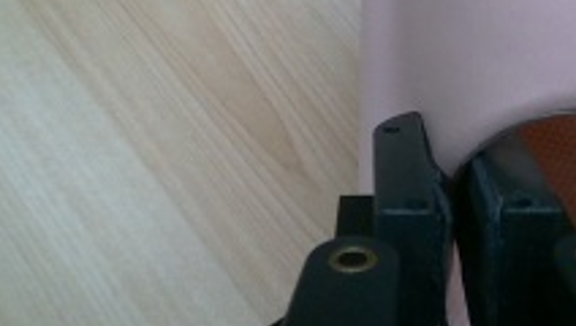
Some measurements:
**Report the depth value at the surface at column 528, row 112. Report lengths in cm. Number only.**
8.6

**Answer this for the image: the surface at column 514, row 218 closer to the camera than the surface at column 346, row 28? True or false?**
True

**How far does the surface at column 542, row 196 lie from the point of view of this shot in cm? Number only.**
7.5

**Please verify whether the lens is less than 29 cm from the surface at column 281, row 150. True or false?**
True

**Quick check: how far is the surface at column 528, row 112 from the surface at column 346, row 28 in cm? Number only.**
13.0

